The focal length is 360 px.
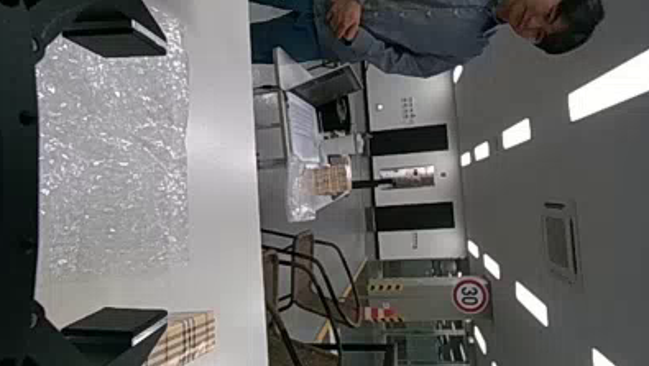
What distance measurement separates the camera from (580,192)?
329.4cm

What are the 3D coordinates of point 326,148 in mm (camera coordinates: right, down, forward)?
(9, -163, 1688)

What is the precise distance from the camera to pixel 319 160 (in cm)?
156.3

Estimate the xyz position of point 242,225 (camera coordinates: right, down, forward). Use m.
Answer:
(-0.136, 0.071, 0.600)

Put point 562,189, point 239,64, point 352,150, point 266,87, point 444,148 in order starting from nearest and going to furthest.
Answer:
point 239,64, point 266,87, point 352,150, point 562,189, point 444,148

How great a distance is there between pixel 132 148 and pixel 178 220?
91 mm

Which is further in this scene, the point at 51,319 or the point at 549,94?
the point at 549,94

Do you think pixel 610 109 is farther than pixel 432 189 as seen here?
No

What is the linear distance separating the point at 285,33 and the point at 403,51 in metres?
0.427

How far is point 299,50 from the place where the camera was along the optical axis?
4.256 feet

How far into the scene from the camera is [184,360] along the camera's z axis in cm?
25.7

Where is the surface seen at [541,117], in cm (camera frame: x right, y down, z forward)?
(255.8, -77.6, 408.5)

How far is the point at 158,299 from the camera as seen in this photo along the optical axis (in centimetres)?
39.4

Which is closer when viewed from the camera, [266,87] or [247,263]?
[247,263]

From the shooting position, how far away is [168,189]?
374 millimetres

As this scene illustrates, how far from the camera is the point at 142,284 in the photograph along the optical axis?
37.2 centimetres

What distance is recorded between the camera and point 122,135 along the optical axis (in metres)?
0.326

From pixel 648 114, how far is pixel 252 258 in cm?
295.3

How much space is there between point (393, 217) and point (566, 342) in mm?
4556

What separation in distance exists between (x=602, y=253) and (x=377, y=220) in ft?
17.640

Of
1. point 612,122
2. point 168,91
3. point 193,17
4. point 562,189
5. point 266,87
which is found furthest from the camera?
point 562,189

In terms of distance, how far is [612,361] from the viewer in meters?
2.972

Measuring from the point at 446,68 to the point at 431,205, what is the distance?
275.19 inches
